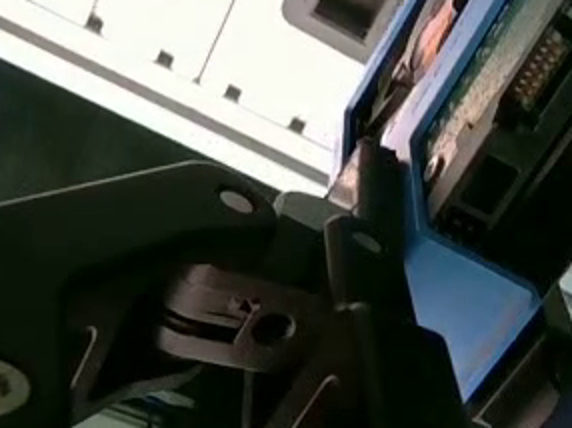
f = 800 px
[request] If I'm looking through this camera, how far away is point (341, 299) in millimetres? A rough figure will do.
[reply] 105mm
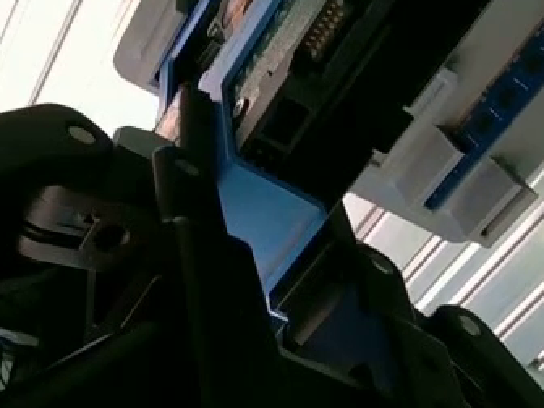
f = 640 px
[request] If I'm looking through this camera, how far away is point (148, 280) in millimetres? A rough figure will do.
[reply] 98mm
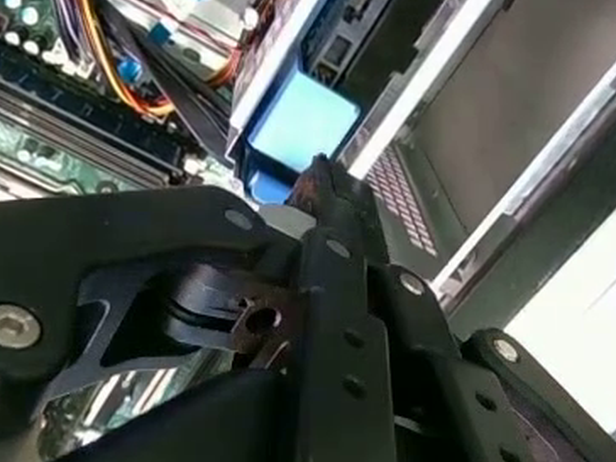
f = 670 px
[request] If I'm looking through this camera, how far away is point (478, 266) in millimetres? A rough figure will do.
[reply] 206mm
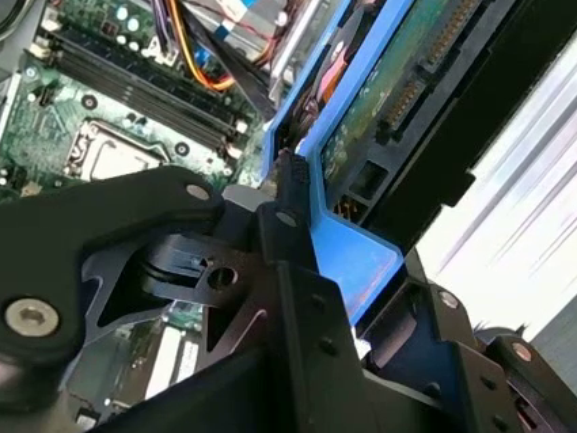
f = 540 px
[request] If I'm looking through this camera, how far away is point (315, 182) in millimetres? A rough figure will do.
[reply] 149mm
